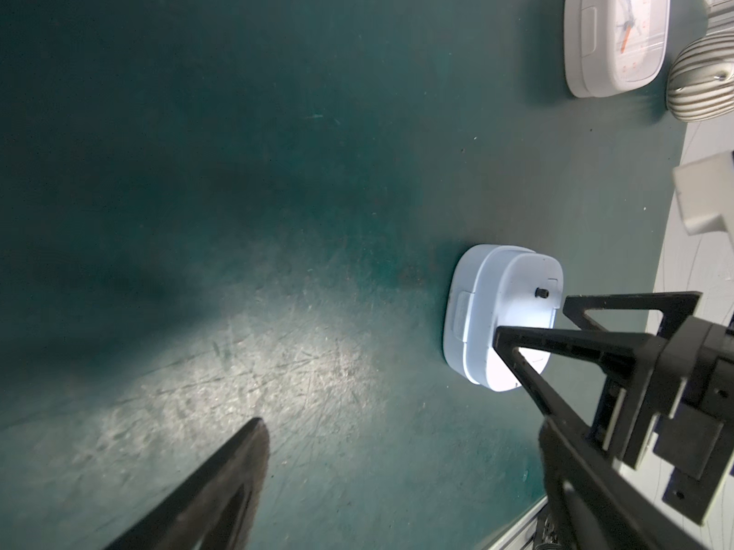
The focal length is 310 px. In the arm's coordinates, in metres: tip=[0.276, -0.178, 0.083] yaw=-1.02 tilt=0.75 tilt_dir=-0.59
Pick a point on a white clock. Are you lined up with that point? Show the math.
White clock: pixel (614, 31)
Going straight down, the gripper lands at: (308, 355)
Gap right in the image ≈ 0.228 m
Gap up in the image ≈ 0.185 m
Image right, in the arm's axes = (cos(yaw), sin(yaw)) = (cos(-1.02), sin(-1.02)) = (0.523, -0.852)
Image up, in the arm's axes = (-sin(yaw), cos(yaw)) = (0.852, 0.523)
Move = gap right * image right + gap up * image up = 0.228 * (0.523, -0.852) + 0.185 * (0.852, 0.523) = (0.277, -0.098) m
New position = tip + move = (0.276, -0.178) + (0.277, -0.098) = (0.553, -0.276) m
Distance to move = sqrt(0.277^2 + (-0.098)^2) = 0.294 m
Lined up (within 0.02 m)? 0.294 >= 0.02, so no
